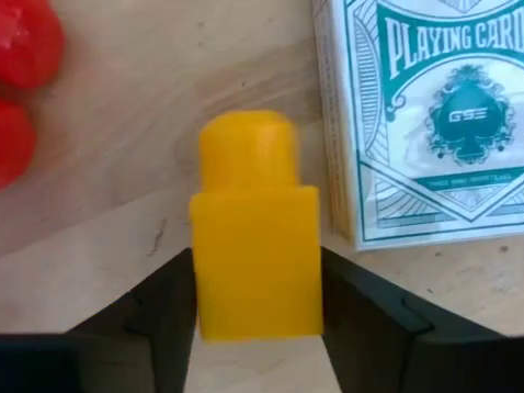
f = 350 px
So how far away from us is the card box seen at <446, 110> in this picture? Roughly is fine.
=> 9 cm
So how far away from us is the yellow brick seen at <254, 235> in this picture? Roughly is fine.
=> 9 cm
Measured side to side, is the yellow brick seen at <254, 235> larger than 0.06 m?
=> no
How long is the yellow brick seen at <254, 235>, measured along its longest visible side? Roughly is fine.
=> 6 cm
